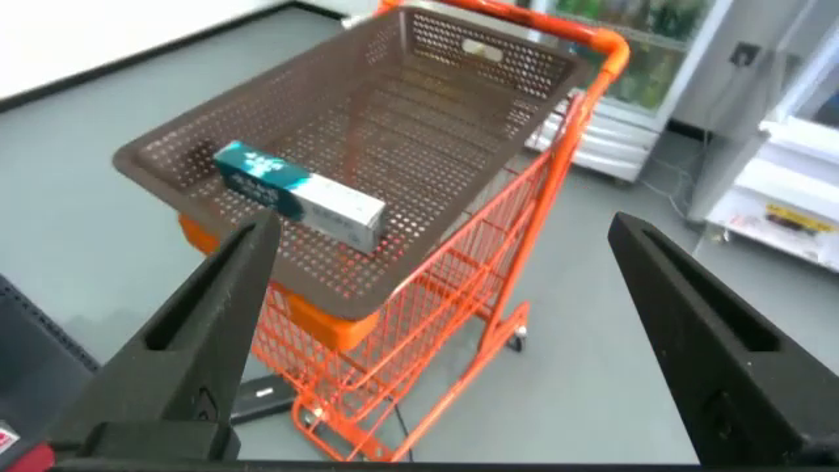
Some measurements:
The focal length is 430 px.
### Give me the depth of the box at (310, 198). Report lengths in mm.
463 millimeters

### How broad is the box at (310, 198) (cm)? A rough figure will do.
6 centimeters

